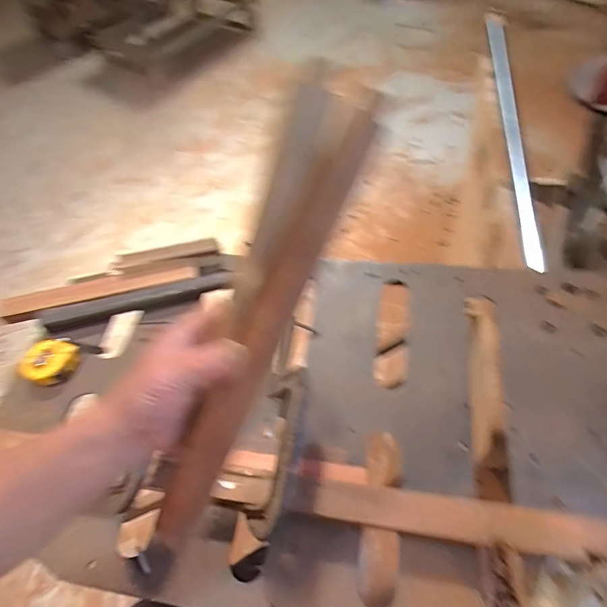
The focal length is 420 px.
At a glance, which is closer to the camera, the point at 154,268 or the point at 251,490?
the point at 251,490

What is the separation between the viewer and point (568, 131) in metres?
1.517

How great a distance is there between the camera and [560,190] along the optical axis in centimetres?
115.8

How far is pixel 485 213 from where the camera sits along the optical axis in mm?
1047

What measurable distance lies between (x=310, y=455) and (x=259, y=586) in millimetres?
149

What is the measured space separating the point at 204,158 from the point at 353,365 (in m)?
1.892

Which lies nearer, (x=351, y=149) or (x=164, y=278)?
(x=351, y=149)

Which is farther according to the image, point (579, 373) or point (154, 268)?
point (154, 268)

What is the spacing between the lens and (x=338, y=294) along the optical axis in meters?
0.687

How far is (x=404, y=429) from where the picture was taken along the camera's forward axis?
56.1 centimetres

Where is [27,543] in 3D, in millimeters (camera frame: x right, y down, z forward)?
(-218, 189, 330)

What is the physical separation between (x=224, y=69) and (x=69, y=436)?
8.911 ft

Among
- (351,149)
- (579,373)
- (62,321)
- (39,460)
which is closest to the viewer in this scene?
(351,149)

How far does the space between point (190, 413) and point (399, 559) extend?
0.310m

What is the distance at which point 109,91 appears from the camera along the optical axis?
2.450 m

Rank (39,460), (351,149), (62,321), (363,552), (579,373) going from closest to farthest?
(351,149)
(39,460)
(363,552)
(579,373)
(62,321)

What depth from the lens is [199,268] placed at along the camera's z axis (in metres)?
0.713

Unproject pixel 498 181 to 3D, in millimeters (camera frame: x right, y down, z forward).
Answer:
(465, -290, 998)

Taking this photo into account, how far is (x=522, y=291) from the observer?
62.9cm

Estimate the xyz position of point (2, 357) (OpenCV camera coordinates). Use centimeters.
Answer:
(-116.1, 20.9, 161.5)

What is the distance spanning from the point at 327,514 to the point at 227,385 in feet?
0.833

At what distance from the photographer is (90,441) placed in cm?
30.8
